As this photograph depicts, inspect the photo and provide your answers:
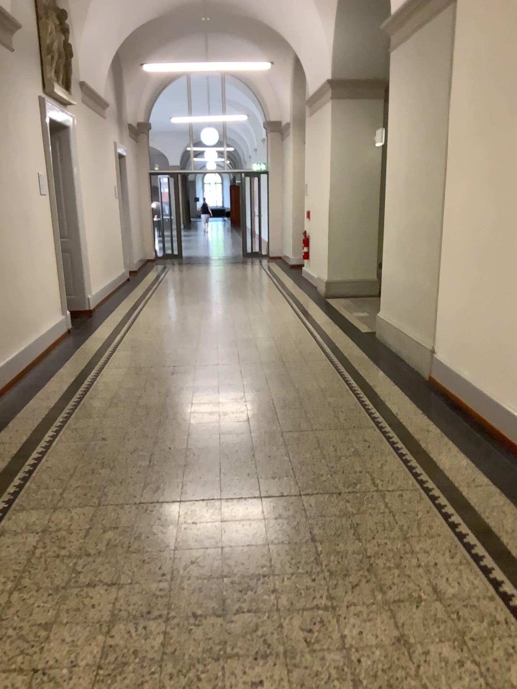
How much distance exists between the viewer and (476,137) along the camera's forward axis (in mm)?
3646

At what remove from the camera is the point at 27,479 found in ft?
10.0

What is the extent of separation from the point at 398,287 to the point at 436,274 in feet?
1.70

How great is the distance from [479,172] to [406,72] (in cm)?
142

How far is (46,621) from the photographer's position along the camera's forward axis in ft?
6.66

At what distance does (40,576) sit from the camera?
89.6 inches

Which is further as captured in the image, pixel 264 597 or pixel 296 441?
pixel 296 441

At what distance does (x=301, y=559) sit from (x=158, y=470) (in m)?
1.09

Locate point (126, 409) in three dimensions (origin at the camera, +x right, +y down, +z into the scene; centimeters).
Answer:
(-95, 48, 408)

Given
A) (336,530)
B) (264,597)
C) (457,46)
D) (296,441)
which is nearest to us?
(264,597)

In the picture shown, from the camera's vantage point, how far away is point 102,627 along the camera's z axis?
78.7 inches

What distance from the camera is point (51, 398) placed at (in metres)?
4.31

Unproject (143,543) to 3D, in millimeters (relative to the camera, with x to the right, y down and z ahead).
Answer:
(-508, 875, 2471)

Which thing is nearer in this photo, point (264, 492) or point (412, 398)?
point (264, 492)

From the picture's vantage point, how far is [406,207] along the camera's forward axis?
184 inches

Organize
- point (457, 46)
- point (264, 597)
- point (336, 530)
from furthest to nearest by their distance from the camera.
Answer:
point (457, 46) → point (336, 530) → point (264, 597)

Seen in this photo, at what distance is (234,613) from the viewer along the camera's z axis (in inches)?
80.9

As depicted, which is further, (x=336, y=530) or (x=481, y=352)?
(x=481, y=352)

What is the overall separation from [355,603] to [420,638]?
10.2 inches

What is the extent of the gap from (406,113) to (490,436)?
265 cm

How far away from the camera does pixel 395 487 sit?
2945 mm

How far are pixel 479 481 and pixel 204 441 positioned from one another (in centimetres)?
160

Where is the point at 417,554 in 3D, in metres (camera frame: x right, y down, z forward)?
(0.66, 0.89, 2.38)
